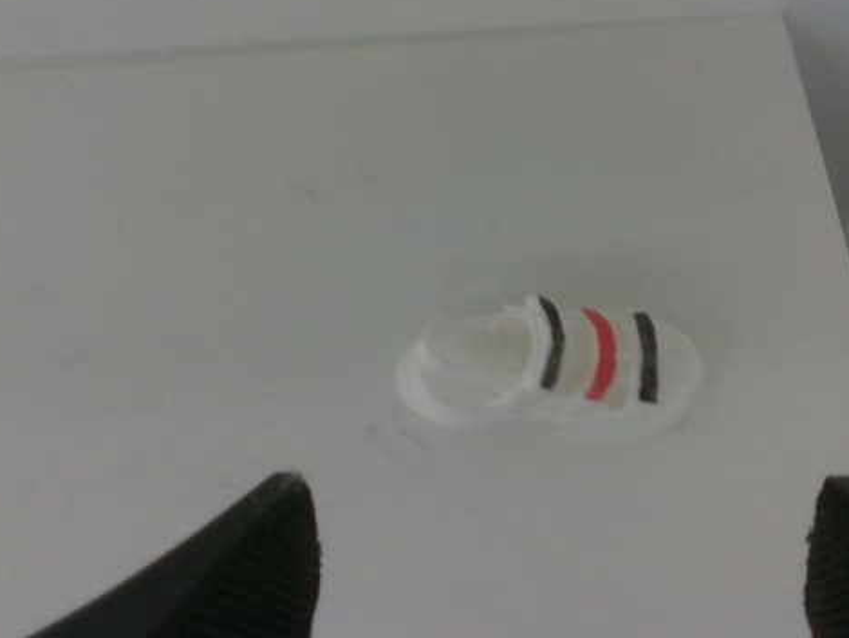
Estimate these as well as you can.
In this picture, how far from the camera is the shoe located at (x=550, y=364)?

approximately 33.5 centimetres

